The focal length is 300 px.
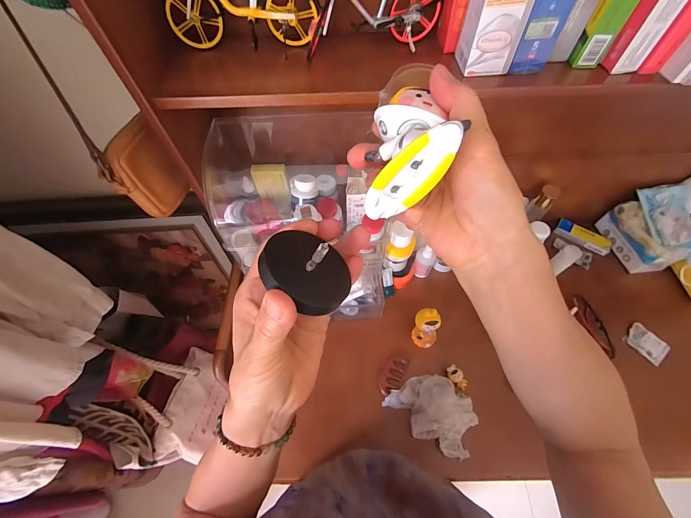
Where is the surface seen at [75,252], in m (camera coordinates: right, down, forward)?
(-0.693, -0.017, 0.767)

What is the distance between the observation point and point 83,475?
62.2 cm

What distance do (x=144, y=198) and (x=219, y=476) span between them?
38.5 centimetres

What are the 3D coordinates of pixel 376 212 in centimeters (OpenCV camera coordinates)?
(1.9, -2.8, 18.1)

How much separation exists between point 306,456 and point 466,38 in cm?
71.0

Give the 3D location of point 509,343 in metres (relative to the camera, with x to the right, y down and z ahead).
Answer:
(0.124, 0.064, 0.225)

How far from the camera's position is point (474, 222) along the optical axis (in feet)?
0.588

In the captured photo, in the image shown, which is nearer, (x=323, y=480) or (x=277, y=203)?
(x=323, y=480)

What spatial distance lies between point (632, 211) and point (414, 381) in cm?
63.9

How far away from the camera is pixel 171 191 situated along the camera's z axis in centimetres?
47.0

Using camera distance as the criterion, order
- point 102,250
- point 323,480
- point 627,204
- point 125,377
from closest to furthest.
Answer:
1. point 323,480
2. point 125,377
3. point 627,204
4. point 102,250

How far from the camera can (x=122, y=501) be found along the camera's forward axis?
3.591 feet

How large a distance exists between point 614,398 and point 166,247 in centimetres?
101.1

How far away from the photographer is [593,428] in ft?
0.742

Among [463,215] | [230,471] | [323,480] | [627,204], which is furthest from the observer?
[627,204]

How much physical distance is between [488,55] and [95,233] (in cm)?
94.1

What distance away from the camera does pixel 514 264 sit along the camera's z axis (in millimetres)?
186

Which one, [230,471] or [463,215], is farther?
[230,471]

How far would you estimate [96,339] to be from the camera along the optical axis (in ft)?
1.954

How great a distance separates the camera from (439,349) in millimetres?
651

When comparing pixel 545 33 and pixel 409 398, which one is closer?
pixel 545 33

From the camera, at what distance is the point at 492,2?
305 millimetres

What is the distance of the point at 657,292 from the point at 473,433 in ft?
1.839
